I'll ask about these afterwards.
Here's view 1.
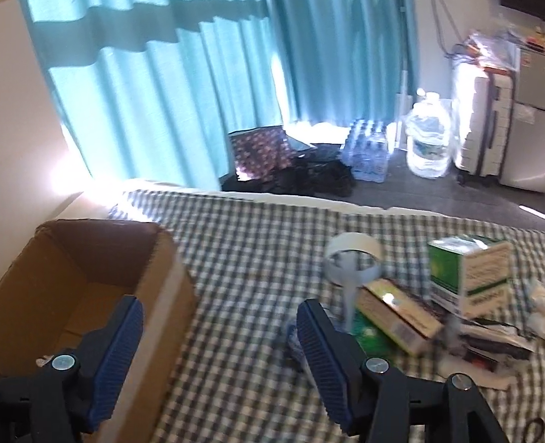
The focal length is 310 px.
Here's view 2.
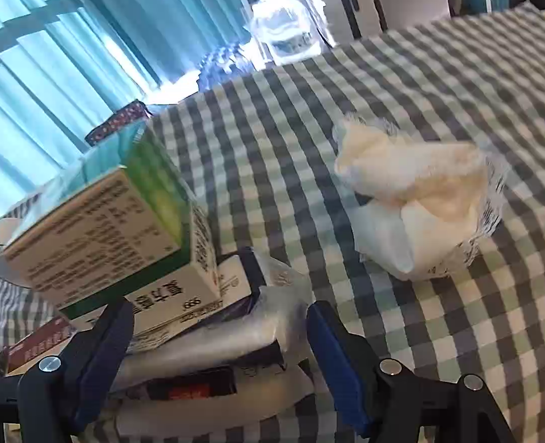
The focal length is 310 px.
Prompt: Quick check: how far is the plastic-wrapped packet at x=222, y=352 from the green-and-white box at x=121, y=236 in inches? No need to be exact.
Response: 2

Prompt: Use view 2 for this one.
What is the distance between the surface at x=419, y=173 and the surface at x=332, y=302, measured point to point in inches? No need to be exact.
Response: 3

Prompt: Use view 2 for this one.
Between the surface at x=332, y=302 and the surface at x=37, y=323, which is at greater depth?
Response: surface at x=37, y=323

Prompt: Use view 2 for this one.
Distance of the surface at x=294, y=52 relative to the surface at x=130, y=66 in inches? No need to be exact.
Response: 41

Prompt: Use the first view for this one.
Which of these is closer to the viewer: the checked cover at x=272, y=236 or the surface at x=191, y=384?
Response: surface at x=191, y=384

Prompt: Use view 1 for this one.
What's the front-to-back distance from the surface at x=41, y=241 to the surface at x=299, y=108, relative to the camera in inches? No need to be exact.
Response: 68

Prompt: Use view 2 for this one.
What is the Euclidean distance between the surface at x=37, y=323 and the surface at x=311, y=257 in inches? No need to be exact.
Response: 10

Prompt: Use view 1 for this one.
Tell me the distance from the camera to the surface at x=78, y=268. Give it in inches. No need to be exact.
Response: 17

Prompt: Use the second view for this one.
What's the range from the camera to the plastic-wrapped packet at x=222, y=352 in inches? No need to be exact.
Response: 4

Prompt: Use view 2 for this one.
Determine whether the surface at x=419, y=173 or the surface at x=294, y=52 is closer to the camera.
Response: surface at x=419, y=173

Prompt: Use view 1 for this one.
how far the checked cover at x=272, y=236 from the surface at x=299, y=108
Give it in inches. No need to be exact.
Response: 71

